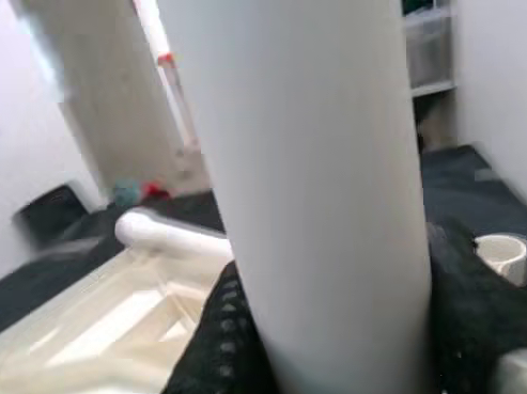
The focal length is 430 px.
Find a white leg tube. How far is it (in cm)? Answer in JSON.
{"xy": [295, 84], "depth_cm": 5.3}
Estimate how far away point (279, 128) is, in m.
0.055
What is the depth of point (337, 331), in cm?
6.2
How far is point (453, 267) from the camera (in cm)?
7.1
